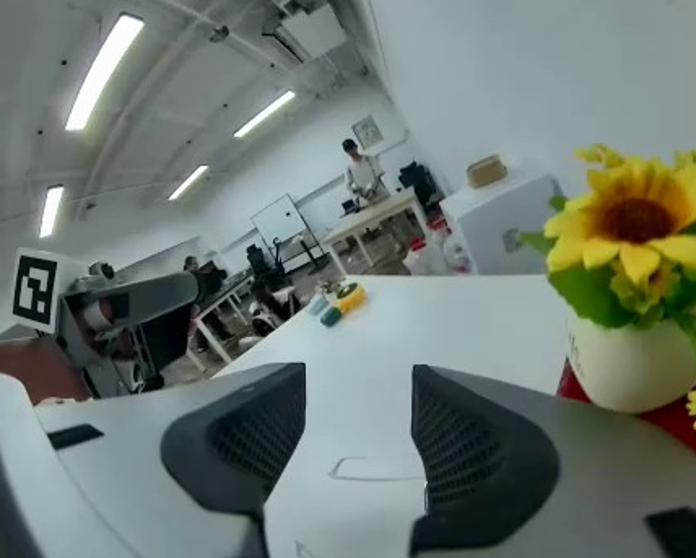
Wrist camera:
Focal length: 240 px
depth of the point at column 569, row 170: 1.3 ft
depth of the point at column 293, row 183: 17.1 ft
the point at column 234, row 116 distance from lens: 12.7 ft
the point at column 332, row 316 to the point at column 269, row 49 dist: 11.2 ft
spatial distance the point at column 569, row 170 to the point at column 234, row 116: 17.2 ft
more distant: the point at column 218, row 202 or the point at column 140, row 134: the point at column 218, row 202
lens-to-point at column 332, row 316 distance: 2.1 ft
